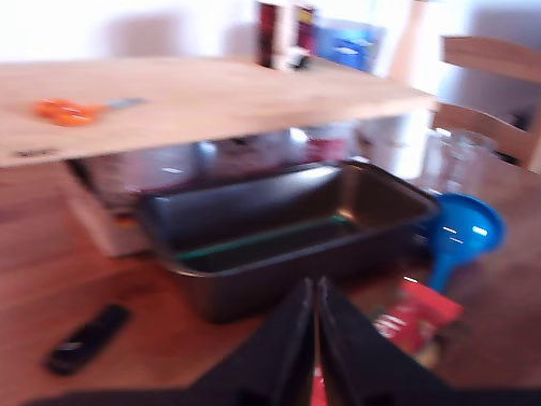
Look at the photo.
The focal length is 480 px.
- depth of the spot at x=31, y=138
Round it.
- Around 37 centimeters.
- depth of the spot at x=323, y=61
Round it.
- Around 75 centimeters.
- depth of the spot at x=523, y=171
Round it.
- Around 73 centimeters.
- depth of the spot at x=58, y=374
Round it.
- Around 35 centimeters.
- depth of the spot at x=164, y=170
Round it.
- Around 50 centimeters.
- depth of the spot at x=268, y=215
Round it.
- Around 53 centimeters.
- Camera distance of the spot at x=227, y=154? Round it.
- Approximately 54 centimeters.
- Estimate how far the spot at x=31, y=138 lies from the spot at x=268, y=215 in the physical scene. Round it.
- Just about 24 centimeters.
